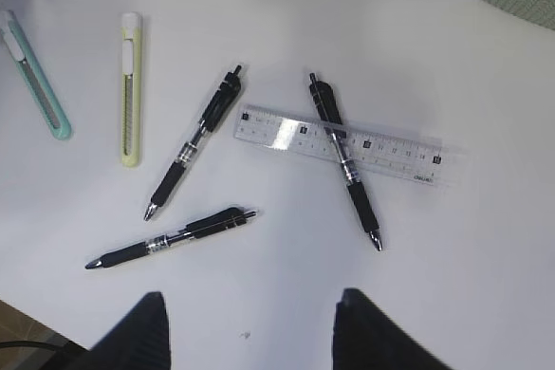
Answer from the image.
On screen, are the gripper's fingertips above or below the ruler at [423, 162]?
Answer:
Below
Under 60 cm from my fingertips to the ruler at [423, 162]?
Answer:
Yes
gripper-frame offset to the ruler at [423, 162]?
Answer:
Right 13.6 cm, down 4.3 cm and forward 23.0 cm
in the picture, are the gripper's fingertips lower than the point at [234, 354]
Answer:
No
